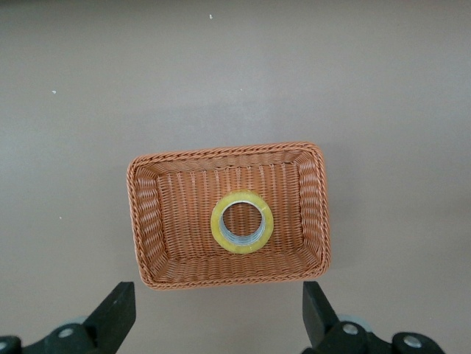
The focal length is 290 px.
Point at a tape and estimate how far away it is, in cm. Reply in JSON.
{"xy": [241, 245], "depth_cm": 51.4}
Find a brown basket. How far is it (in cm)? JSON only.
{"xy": [175, 188], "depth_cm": 55.5}
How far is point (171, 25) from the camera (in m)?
0.534
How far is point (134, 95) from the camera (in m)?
0.545
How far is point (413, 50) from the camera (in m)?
0.535
